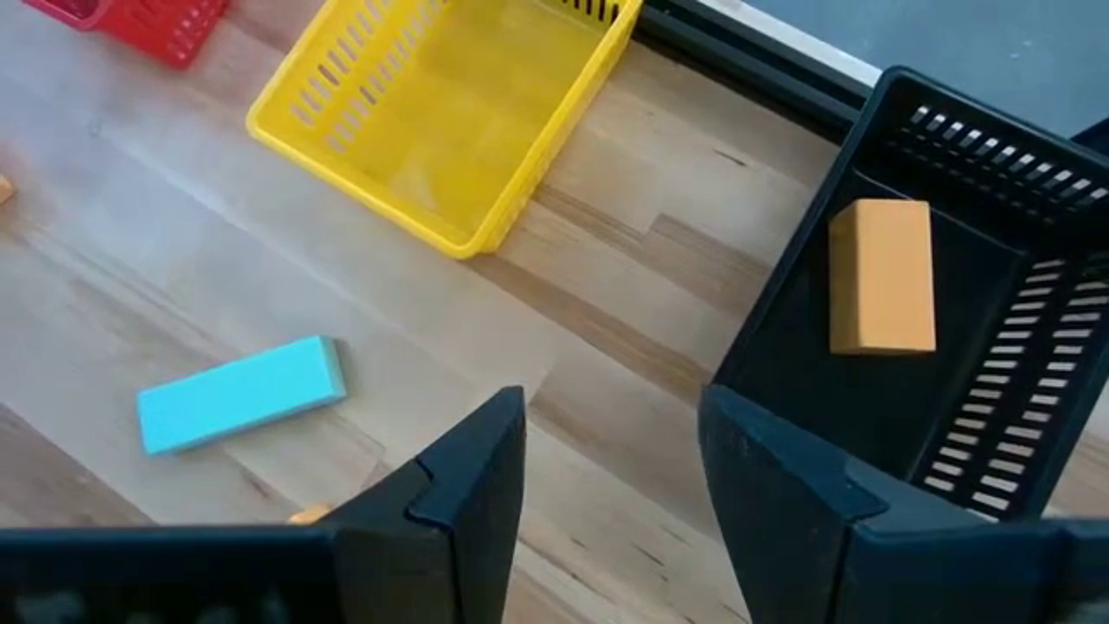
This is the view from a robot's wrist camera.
How far is the orange block from me, looking through this camera? Roughly is fine.
Answer:
22 centimeters.
Okay, and how long is the orange block? Roughly is fine.
Answer:
6 centimeters.
